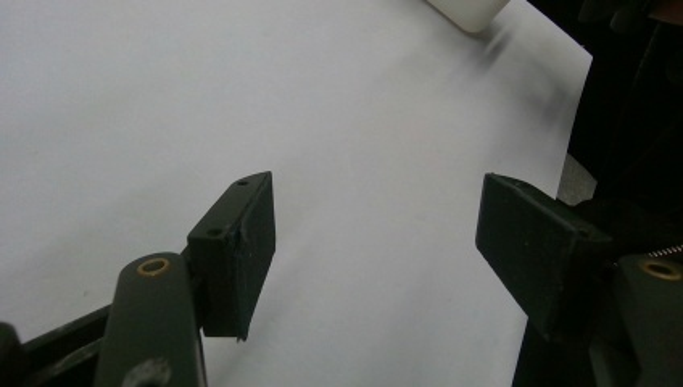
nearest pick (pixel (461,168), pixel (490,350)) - pixel (490,350)
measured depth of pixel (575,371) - 208 mm
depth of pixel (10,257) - 129 mm
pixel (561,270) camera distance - 73 mm
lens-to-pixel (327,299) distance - 171 mm
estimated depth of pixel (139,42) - 198 mm
